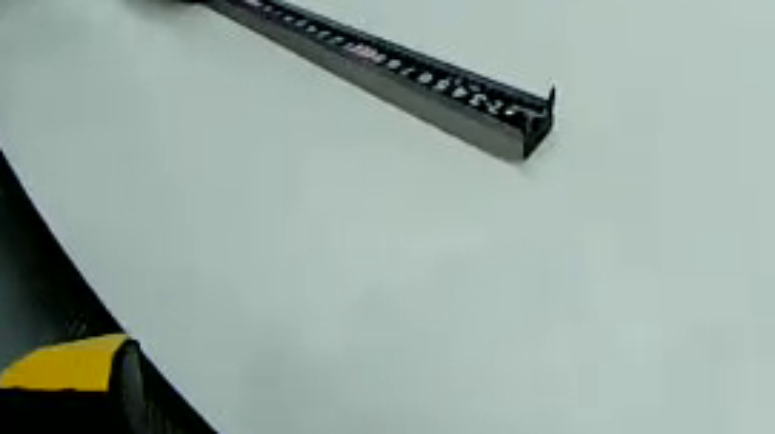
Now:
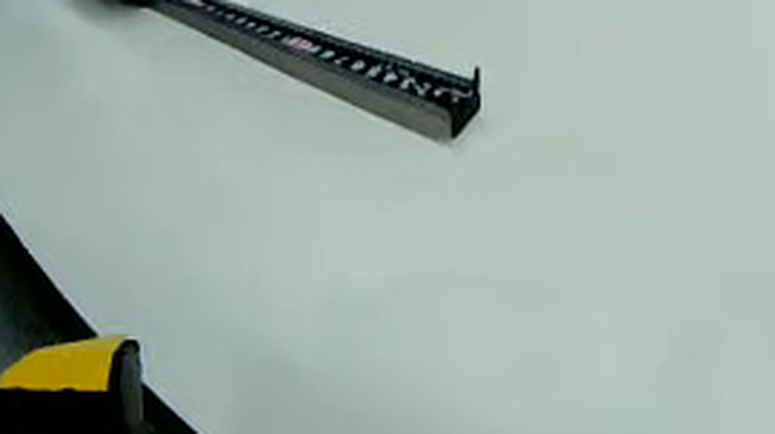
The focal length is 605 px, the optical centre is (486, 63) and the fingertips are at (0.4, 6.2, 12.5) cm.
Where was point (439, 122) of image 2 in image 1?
[510, 142]
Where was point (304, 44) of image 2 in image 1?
[368, 52]
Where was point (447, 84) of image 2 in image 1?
[520, 102]
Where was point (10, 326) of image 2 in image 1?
[41, 325]
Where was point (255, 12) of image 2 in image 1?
[316, 16]
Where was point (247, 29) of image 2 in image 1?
[307, 33]
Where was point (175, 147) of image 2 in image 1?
[227, 152]
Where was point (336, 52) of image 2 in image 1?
[402, 63]
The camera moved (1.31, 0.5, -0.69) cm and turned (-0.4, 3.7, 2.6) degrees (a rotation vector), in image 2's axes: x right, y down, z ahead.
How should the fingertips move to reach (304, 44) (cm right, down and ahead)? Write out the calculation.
Same point in image 1: (368, 52)
Lens distortion: too large to triangulate
Depth by eye ≈ 30.6 cm
Right of the camera ≈ -9.5 cm
Down from the camera ≈ -1.0 cm
From the fingertips = (right, down, depth) − fingertips = (-9.5, -1.0, 30.6) − (0.4, 6.2, 12.5) = (-9.9, -7.2, 18.1) cm
Would the fingertips close on that exact spot? no
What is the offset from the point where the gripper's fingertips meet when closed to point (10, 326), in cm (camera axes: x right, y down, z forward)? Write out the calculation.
Same point in image 1: (41, 325)
Lens distortion: too large to triangulate
Depth by eye ≈ 18.0 cm
Right of the camera ≈ -20.3 cm
Down from the camera ≈ 11.3 cm
From the fingertips = (right, down, depth) − fingertips = (-20.3, 11.3, 18.0) − (0.4, 6.2, 12.5) = (-20.7, 5.1, 5.5) cm
Would the fingertips close on that exact spot? no
